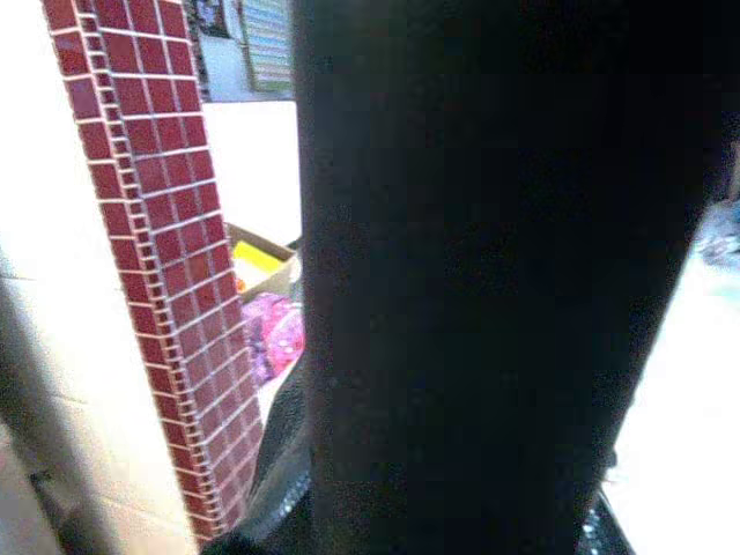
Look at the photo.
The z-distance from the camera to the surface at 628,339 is 6.8 cm.
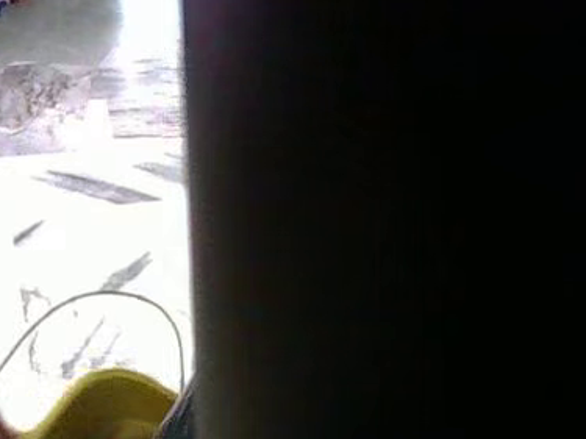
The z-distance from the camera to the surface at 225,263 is 5.7 cm.
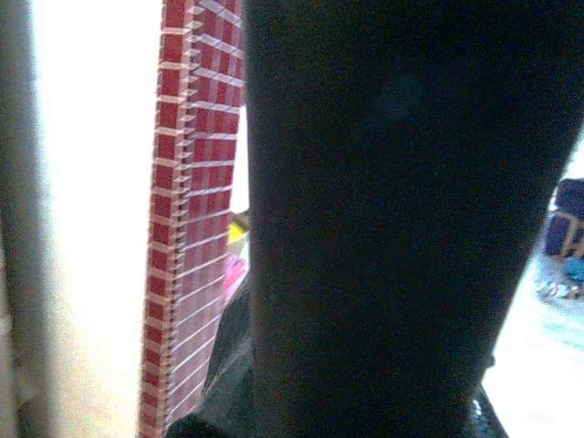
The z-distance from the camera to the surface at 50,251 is 81.0 cm.
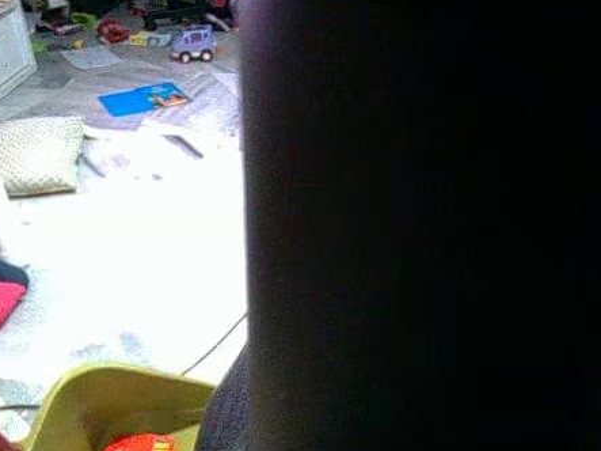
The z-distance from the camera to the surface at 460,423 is 6.5 cm.
